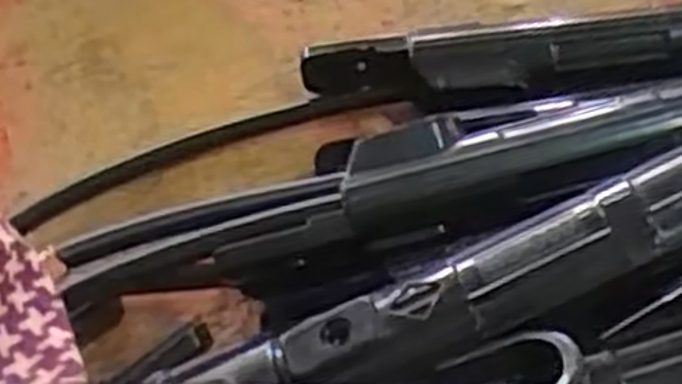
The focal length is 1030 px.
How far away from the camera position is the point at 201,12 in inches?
16.50

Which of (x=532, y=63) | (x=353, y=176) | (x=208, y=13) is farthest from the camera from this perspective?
(x=208, y=13)

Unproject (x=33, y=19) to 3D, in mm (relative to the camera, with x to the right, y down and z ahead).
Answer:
(-127, -72, 429)

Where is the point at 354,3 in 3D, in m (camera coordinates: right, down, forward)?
(0.006, -0.077, 0.414)

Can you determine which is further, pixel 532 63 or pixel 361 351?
pixel 532 63

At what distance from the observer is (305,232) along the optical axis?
30.5 cm

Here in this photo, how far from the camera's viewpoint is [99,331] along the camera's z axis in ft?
1.195

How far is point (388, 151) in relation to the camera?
309 millimetres

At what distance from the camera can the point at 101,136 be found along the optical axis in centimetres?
40.0

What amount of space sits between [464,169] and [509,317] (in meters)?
0.058

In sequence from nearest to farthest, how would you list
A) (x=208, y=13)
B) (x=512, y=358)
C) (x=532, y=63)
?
(x=512, y=358) → (x=532, y=63) → (x=208, y=13)

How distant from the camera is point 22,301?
27.2 centimetres

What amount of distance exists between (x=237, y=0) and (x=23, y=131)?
9.8 cm

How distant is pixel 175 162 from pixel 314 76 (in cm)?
6.1

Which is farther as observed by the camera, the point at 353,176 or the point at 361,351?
the point at 353,176

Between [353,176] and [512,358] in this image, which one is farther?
[353,176]

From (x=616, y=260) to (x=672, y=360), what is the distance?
0.029 meters

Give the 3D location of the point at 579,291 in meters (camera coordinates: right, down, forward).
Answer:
(0.062, 0.026, 0.267)

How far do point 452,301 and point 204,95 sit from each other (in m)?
0.171

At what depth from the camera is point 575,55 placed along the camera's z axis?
361 mm

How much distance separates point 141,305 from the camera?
1.189 ft

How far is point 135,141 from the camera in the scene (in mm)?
394

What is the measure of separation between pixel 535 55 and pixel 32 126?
0.643 ft
